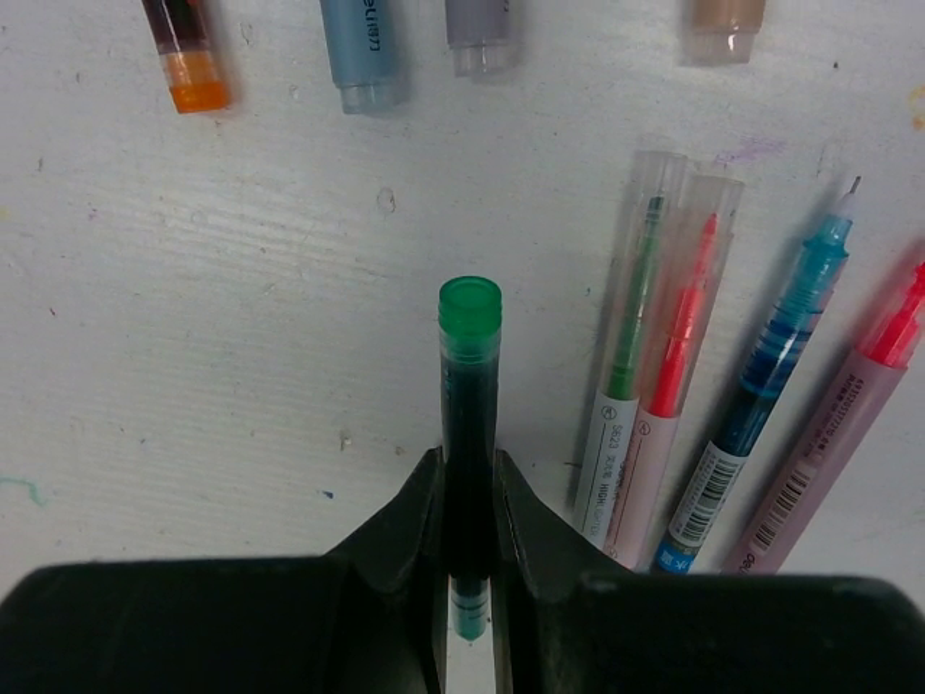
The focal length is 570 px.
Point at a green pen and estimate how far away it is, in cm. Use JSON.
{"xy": [659, 169], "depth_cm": 11.2}
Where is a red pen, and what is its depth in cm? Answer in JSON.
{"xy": [698, 259], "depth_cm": 11.6}
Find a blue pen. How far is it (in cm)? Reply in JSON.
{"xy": [798, 310], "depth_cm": 11.7}
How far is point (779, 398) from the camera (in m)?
0.14
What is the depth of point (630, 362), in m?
0.13
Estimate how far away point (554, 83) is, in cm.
10.9
